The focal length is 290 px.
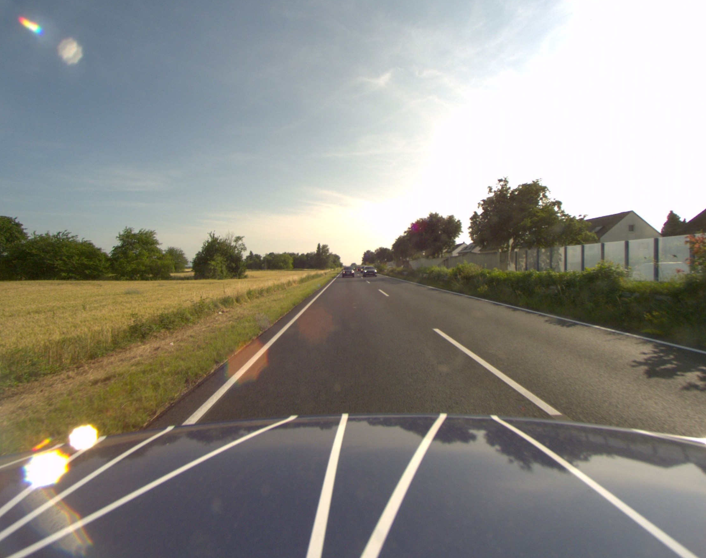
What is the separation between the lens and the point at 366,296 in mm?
15681

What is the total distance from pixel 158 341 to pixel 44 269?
52.4 meters

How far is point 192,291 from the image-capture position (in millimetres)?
23817

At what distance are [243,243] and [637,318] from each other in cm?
6477

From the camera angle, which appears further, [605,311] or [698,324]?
[605,311]

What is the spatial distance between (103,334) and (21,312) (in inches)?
345

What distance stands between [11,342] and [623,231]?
218 ft

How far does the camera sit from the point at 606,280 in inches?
339

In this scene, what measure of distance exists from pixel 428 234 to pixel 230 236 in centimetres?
4976

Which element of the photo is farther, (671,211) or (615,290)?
(671,211)

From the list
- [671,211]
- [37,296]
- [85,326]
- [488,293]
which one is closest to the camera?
[85,326]

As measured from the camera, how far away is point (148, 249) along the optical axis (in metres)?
49.4

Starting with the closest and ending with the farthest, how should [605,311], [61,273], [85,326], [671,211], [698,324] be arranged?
[698,324]
[605,311]
[85,326]
[61,273]
[671,211]

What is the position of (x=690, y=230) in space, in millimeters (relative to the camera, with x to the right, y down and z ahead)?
(41811, -6094, 36881)

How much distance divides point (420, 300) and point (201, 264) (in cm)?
4541

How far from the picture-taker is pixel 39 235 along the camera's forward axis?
139 feet

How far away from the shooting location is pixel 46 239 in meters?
41.7

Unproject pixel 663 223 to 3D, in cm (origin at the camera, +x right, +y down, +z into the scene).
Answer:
(6255, -1114, 5977)

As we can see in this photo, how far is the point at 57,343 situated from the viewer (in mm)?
7378

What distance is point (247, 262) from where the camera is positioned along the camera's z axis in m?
51.5

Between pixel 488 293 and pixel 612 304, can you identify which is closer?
pixel 612 304

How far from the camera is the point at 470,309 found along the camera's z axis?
10477 mm

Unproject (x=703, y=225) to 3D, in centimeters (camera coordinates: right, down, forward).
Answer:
(4257, -658, 3615)
